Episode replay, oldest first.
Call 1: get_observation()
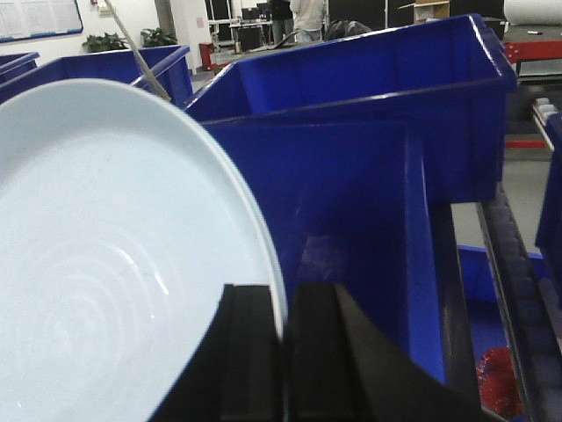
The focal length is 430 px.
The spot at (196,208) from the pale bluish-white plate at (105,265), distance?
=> 0.047 m
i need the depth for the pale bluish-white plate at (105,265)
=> 0.176 m
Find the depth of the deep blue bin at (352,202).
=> 0.572 m
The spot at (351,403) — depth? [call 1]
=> 0.075 m
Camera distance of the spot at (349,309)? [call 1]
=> 0.102 m
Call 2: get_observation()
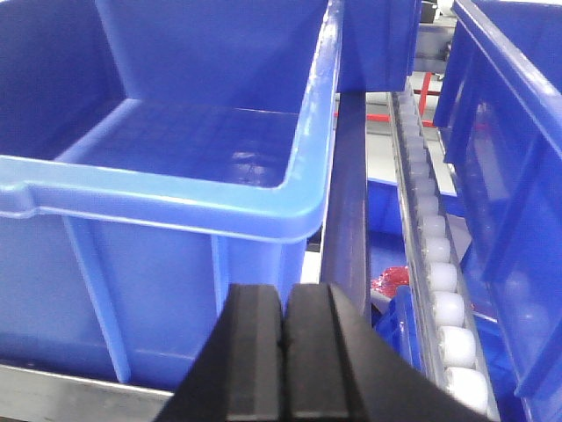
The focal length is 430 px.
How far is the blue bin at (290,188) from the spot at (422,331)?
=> 0.232 m
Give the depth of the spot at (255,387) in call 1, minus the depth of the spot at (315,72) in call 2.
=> -0.202 m
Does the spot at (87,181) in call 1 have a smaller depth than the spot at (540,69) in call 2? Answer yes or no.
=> yes
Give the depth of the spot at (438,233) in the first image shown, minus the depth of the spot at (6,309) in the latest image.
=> 0.319 m
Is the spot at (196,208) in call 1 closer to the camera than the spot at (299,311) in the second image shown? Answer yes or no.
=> no
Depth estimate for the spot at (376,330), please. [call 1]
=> 0.093 m
